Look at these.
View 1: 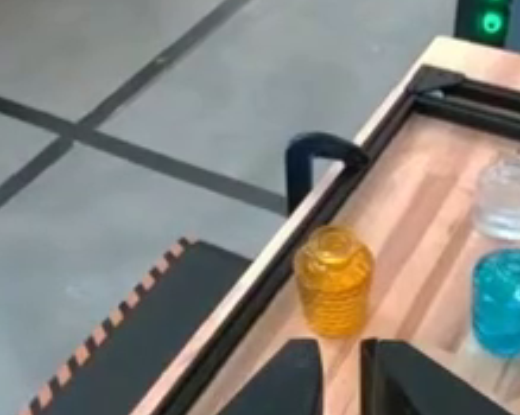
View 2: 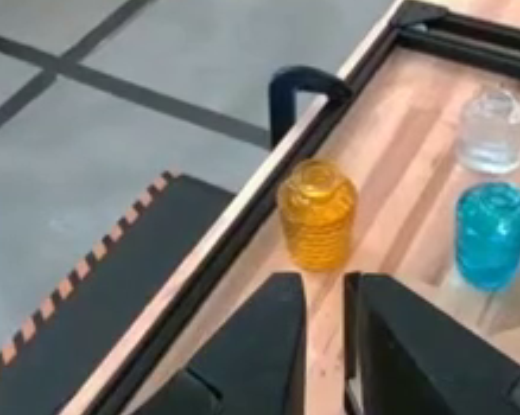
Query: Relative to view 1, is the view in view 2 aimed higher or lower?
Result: lower
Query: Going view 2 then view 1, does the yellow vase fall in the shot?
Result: yes
